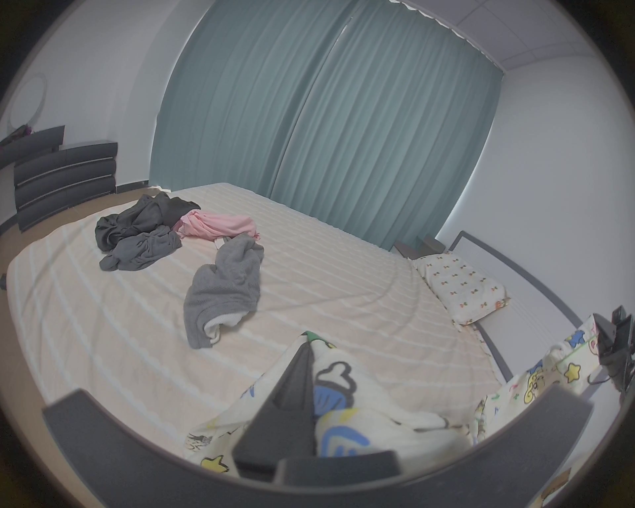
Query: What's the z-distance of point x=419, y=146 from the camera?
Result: 119.5 centimetres
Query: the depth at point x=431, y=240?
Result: 147.1 centimetres
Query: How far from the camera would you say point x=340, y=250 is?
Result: 91.0 centimetres
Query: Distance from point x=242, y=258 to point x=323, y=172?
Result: 122.1 centimetres
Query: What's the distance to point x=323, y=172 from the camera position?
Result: 138.6 centimetres
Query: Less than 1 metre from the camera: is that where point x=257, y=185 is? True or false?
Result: false
